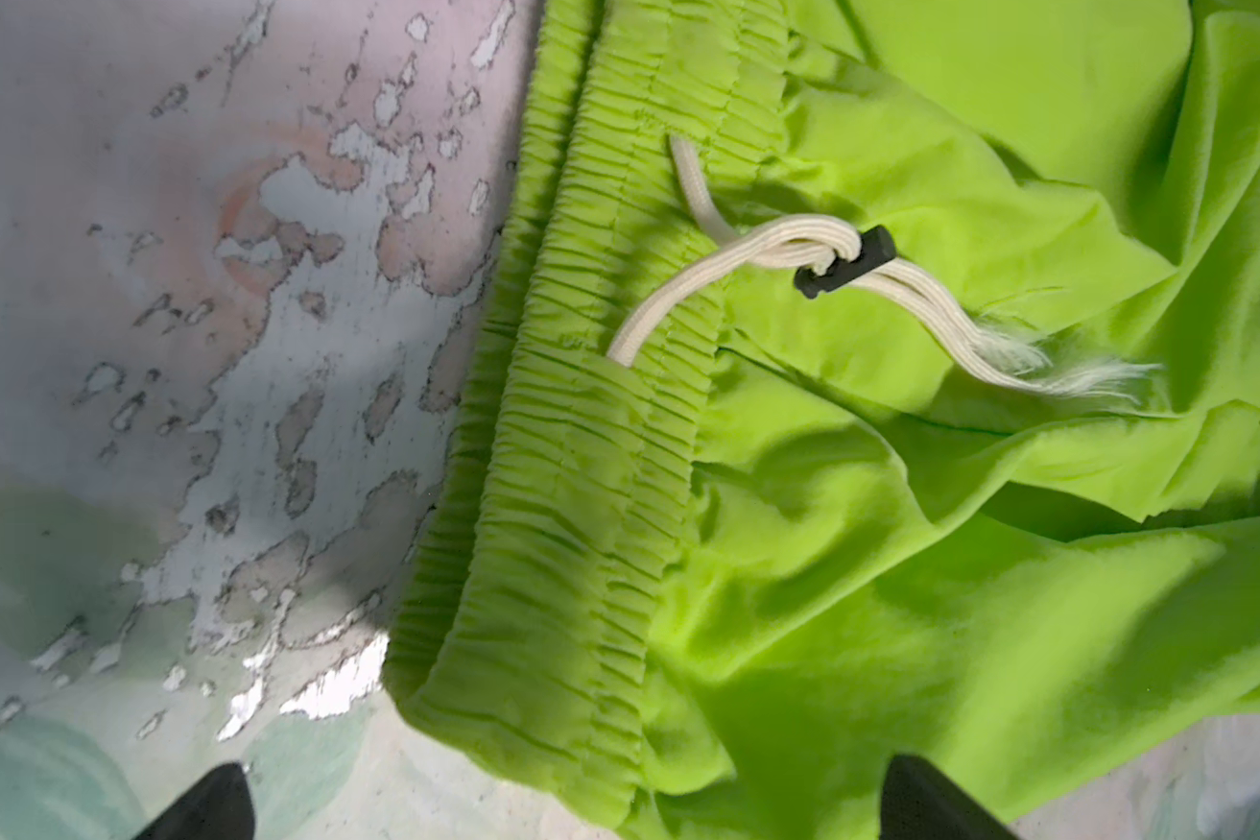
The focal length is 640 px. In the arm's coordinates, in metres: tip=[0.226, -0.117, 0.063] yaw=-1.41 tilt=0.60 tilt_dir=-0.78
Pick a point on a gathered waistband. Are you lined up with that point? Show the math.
Gathered waistband: pixel (594, 403)
Going straight down, the gripper lands at: (489, 703)
Error right in the image ≈ 0.027 m
Error up in the image ≈ 0.048 m
Image right, in the arm's axes = (cos(yaw), sin(yaw)) = (cos(-1.41), sin(-1.41)) = (0.160, -0.987)
Image up, in the arm's axes = (-sin(yaw), cos(yaw)) = (0.987, 0.160)
Move = error right · image right + error up · image up = 0.027 · (0.160, -0.987) + 0.048 · (0.987, 0.160) = (0.052, -0.019) m
Goal = tip + move = (0.226, -0.117) + (0.052, -0.019) = (0.278, -0.136) m
Distance to move = √(0.052² + (-0.019)²) = 0.055 m
Lined up (within 0.02 m)? 0.055 ≥ 0.02, so no
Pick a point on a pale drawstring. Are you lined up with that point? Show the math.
Pale drawstring: pixel (764, 254)
Going straight down, the gripper lands at: (489, 703)
Error right in the image ≈ 0.067 m
Error up in the image ≈ 0.077 m
Image right, in the arm's axes = (cos(yaw), sin(yaw)) = (cos(-1.41), sin(-1.41)) = (0.160, -0.987)
Image up, in the arm's axes = (-sin(yaw), cos(yaw)) = (0.987, 0.160)
Move = error right · image right + error up · image up = 0.067 · (0.160, -0.987) + 0.077 · (0.987, 0.160) = (0.087, -0.054) m
Goal = tip + move = (0.226, -0.117) + (0.087, -0.054) = (0.313, -0.171) m
Distance to move = √(0.087² + (-0.054)²) = 0.102 m
Lined up (within 0.02 m)? 0.102 ≥ 0.02, so no
